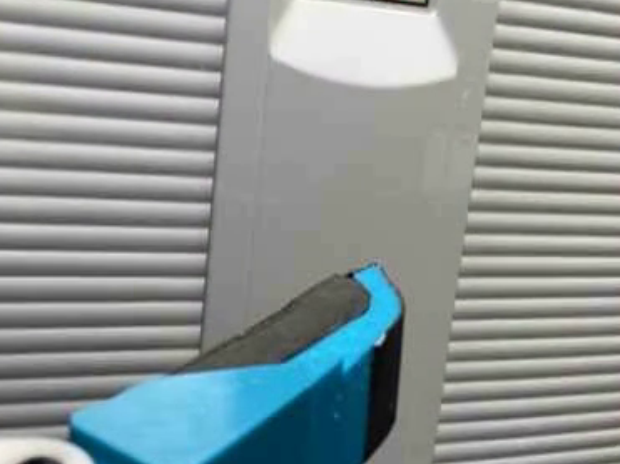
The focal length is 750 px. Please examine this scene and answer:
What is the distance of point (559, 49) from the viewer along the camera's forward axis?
245 millimetres

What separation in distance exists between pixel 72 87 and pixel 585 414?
215 millimetres

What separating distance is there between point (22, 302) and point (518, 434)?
177 millimetres

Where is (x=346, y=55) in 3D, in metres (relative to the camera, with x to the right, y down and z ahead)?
(0.011, -0.051, 0.216)

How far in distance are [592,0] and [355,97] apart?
88 mm

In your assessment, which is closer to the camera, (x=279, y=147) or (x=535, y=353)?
(x=279, y=147)

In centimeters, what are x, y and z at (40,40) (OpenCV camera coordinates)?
(-6.8, -4.9, 18.6)

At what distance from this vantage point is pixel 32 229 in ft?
0.65

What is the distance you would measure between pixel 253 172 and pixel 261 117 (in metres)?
0.02

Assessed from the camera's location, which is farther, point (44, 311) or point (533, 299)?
point (533, 299)

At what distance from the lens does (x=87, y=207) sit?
0.657 ft

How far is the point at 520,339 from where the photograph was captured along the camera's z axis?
267 millimetres

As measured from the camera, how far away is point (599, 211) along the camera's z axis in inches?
10.48

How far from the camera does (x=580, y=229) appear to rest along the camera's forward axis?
26.5 cm

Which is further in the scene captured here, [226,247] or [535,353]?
[535,353]

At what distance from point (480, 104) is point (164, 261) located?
109 millimetres

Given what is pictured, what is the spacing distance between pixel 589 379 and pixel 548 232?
2.41 inches

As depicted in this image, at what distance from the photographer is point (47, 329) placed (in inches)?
8.08

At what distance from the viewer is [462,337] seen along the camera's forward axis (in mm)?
258

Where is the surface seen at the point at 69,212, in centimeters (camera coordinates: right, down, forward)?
(-6.5, -0.5, 19.9)

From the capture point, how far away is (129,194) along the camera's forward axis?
0.667ft
